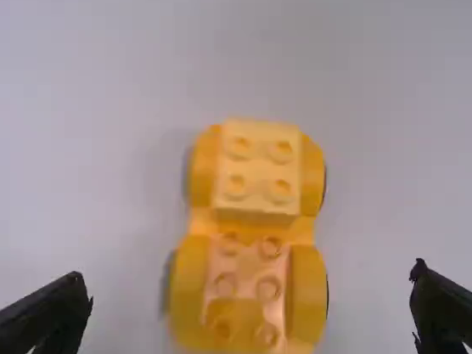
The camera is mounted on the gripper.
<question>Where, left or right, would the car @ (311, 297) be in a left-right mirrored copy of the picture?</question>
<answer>Left</answer>
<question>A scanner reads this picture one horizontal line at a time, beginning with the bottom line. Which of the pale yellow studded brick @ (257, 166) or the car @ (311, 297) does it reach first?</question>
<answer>The car</answer>
